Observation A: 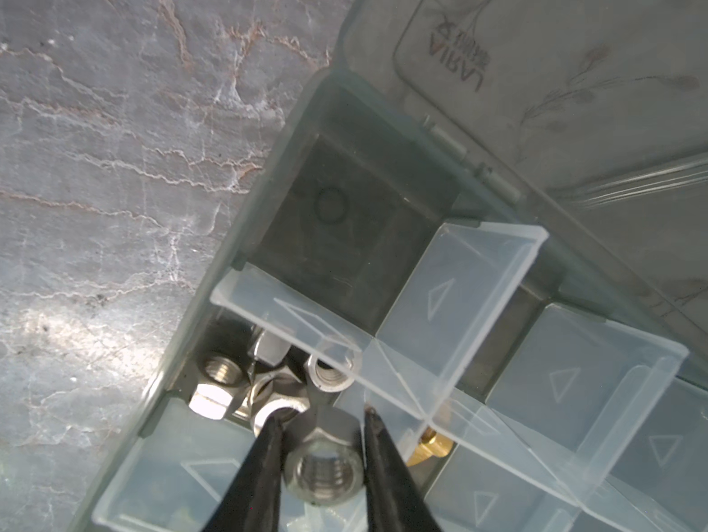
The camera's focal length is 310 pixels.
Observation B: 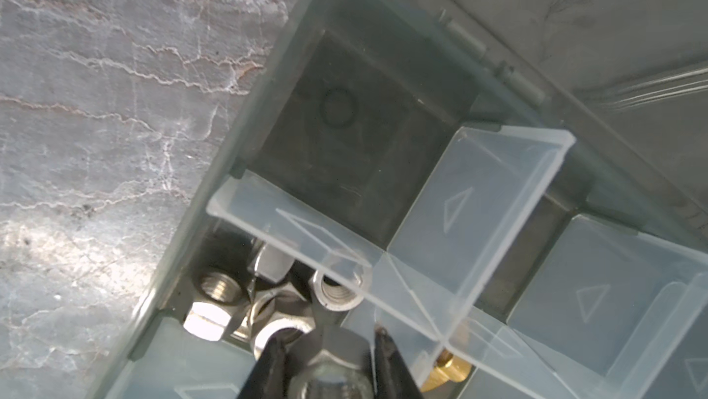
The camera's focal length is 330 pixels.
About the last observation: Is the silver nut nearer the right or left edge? left
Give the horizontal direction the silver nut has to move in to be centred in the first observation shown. right
